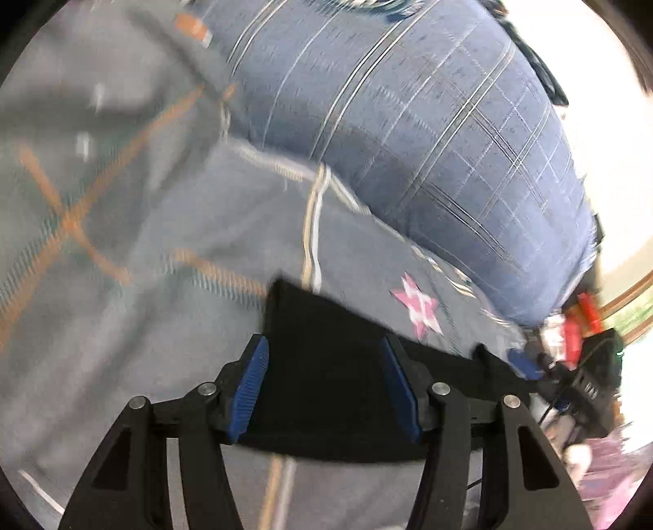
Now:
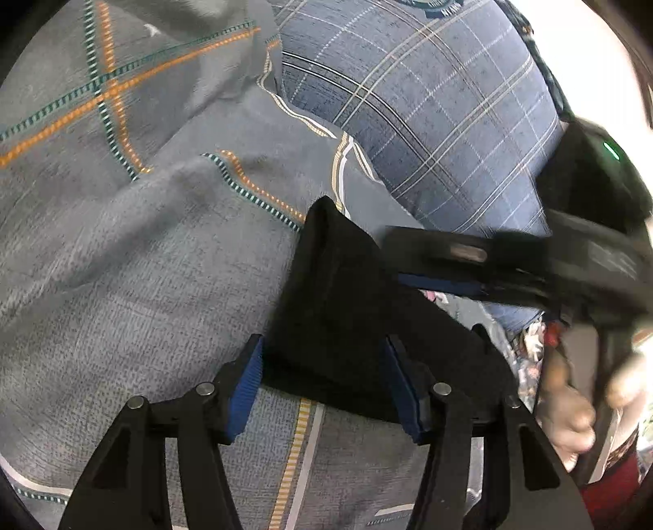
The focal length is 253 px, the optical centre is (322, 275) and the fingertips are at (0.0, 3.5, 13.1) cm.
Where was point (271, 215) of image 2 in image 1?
[238, 303]
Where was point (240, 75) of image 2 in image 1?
[196, 140]
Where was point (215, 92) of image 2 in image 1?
[174, 168]
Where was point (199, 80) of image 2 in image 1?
[152, 166]
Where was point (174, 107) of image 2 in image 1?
[134, 204]
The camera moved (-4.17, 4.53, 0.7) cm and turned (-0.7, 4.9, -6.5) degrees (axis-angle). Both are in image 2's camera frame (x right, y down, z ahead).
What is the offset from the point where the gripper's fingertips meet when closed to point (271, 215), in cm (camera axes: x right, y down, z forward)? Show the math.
Same point in image 1: (238, 303)
Lens distortion: small
Without the rotation = (238, 303) rotated by (0.7, -4.9, 6.5) degrees = (211, 290)
Disparity in y = 290 - 215 = 75 px
Pixels from centre = 290 - 275 = 15 px
Depth = (focal length * move down - pixels from centre * move ahead) / disparity = (253 * 4.53 - 15 * 0.7) / 75 = (1146.09 - 10.5) / 75 = 1135.59 / 75 = 15.1 cm
Right of the camera = (x - centre x) * depth / focal length = (271 - 322) * 15.1 / 253 = -3.0 cm
Down from the camera = (y - centre y) * depth / focal length = (215 - 275) * 15.1 / 253 = -3.6 cm
Offset = (right, down, depth) - fingertips = (-3.0, -3.6, 15.1) - (0.0, 3.5, 13.1) = (-3.0, -7.1, 2.0) cm
Would the fingertips close on that exact spot? no
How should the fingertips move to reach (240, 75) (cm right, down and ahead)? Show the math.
Same point in image 1: (196, 140)
Lens distortion: large, but it has little effect on this depth
Without the rotation = (196, 140) rotated by (0.7, -4.9, 6.5) degrees = (184, 114)
Disparity in x = 184 - 240 = -56 px
Pixels from centre = 184 - 322 = -138 px
Depth = (focal length * move right - pixels from centre * move ahead) / disparity = (253 * (-4.17) - (-138) * 0.7) / (-56) = (-1055.01 - (-96.6)) / (-56) = -958.41 / (-56) = 17.1 cm
Right of the camera: about -7.7 cm
Down from the camera: about -18.6 cm
Offset = (right, down, depth) - fingertips = (-7.7, -18.6, 17.1) - (0.0, 3.5, 13.1) = (-7.7, -22.1, 4.0) cm
Would the fingertips close on that exact spot? no
